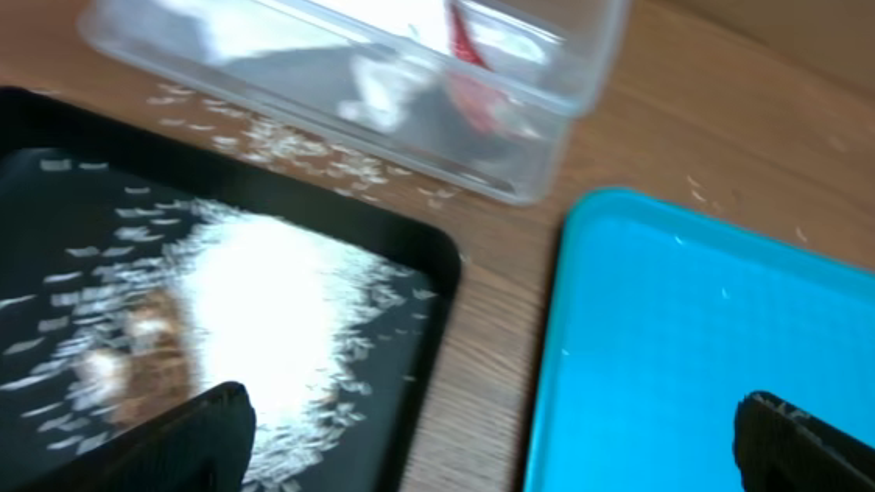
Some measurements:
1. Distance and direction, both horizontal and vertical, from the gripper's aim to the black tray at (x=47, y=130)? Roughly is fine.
Aiming the tool tip at the black tray at (x=47, y=130) without moving forward requires 25 cm left and 0 cm up.
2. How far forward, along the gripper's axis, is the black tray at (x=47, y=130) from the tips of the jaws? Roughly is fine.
Measured along the approach axis, the fingertips are short of the black tray at (x=47, y=130) by 20 cm.
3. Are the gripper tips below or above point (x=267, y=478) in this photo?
In the photo, the gripper tips are above point (x=267, y=478).
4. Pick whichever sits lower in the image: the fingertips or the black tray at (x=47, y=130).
The fingertips are lower in the image.
